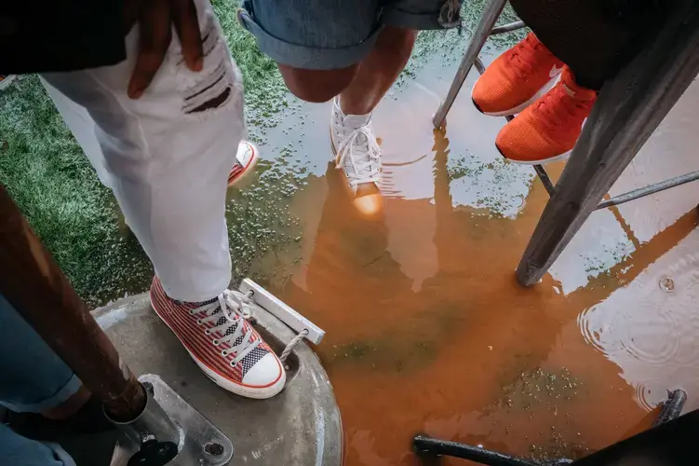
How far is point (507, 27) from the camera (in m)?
1.354
